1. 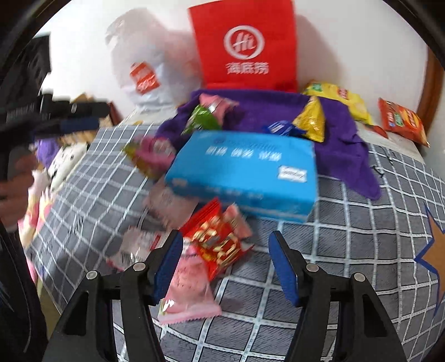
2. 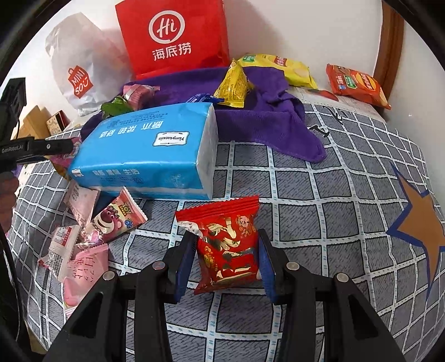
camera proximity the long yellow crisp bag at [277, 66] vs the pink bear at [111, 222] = The pink bear.
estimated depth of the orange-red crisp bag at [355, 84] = 26.8 cm.
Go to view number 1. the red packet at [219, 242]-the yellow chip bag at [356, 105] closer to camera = The red packet.
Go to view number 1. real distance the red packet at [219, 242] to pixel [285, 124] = 21.2 cm.
